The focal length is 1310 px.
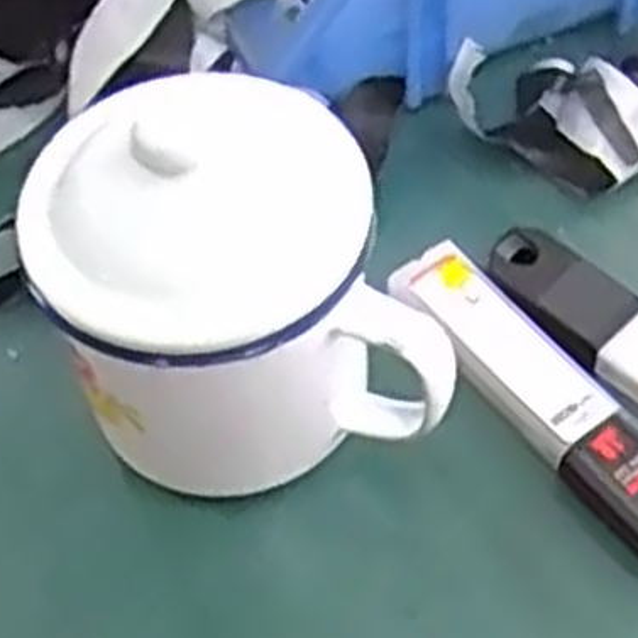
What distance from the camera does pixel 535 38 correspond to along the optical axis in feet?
1.58

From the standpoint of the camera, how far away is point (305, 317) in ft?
1.02

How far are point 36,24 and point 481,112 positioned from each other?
0.510 feet

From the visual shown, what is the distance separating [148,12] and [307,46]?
0.06 metres

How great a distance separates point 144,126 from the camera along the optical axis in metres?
0.30

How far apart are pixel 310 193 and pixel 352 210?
12 millimetres

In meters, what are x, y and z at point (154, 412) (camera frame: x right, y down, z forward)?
(-0.041, 0.023, 0.339)

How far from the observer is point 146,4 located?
0.45 metres

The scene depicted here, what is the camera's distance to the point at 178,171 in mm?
308

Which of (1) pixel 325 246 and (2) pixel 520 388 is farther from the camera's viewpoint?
(2) pixel 520 388

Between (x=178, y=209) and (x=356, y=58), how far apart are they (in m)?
0.15

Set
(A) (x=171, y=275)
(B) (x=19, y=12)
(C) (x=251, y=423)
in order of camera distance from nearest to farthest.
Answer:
(A) (x=171, y=275)
(C) (x=251, y=423)
(B) (x=19, y=12)

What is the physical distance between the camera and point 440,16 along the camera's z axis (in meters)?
0.44

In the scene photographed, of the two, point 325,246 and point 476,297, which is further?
point 476,297

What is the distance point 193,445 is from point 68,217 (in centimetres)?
6.9

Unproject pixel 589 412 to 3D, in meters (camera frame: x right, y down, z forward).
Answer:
(0.078, 0.027, 0.372)

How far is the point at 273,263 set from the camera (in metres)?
0.31

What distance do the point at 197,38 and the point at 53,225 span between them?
0.15 meters

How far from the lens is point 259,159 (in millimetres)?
318

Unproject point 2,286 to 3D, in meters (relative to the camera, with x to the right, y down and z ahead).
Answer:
(-0.098, -0.010, 0.424)

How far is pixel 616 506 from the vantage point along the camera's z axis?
35.8 centimetres

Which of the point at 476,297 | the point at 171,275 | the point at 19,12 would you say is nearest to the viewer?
the point at 171,275
